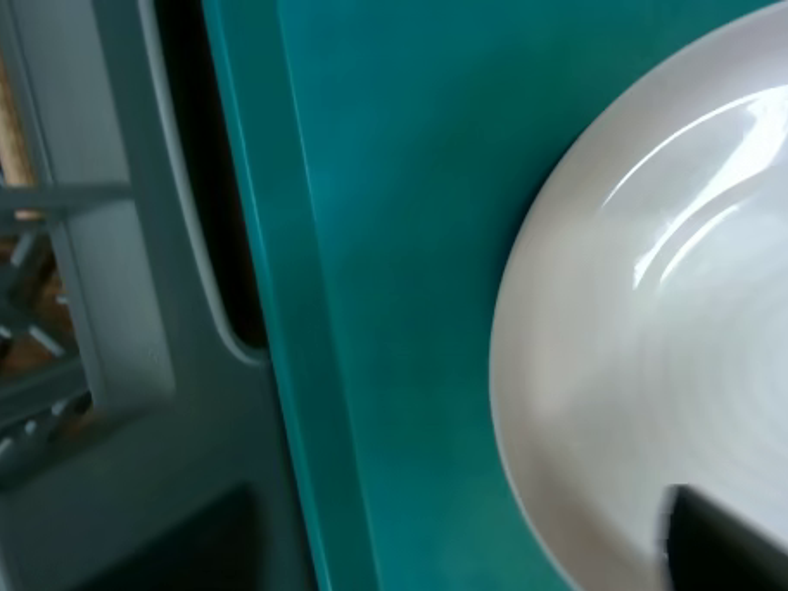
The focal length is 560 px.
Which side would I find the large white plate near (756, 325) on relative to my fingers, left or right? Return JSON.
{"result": "right"}

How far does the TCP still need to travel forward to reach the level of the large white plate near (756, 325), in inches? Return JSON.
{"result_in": 2.7}

